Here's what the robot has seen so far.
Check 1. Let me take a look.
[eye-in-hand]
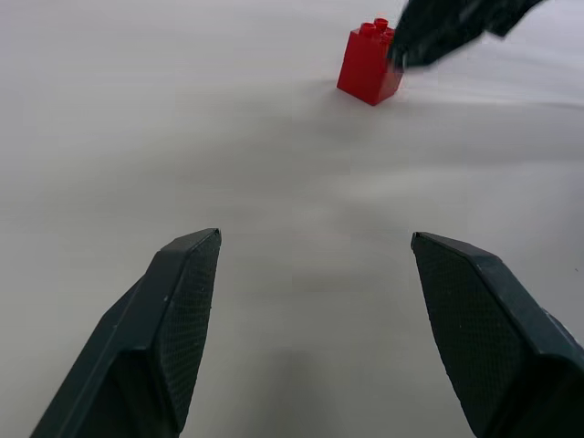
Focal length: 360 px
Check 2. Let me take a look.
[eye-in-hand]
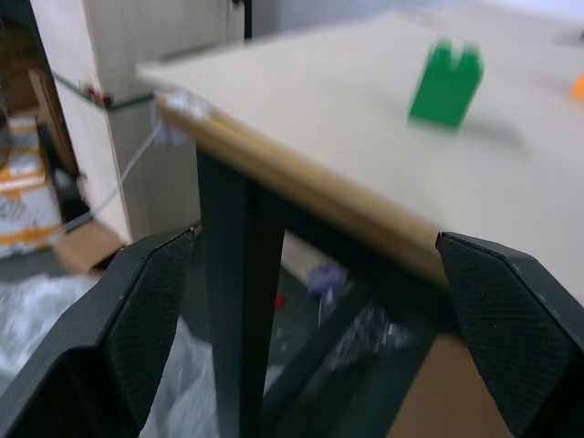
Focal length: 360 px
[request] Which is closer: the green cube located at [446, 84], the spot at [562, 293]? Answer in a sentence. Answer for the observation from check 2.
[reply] The nearer to the camera, of the green cube located at [446, 84] and the spot at [562, 293], is the spot at [562, 293].
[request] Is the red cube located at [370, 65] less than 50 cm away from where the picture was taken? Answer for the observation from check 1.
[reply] Yes.
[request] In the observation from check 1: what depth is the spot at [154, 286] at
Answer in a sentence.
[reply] The distance between the lens and the spot at [154, 286] is 6.6 cm.
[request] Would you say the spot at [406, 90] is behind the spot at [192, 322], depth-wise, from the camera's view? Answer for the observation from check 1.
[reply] Yes.
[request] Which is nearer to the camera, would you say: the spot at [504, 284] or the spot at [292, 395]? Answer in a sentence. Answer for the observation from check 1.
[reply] Comparing the spot at [504, 284] with the spot at [292, 395], the nearer to the camera is the spot at [504, 284].
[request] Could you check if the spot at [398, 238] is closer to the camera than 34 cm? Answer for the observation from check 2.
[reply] Yes.
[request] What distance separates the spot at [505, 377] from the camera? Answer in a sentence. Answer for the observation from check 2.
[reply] The spot at [505, 377] sits 7.3 cm from the camera.
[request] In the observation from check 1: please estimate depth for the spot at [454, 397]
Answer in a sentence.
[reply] From the lens, the spot at [454, 397] is about 8.7 cm away.
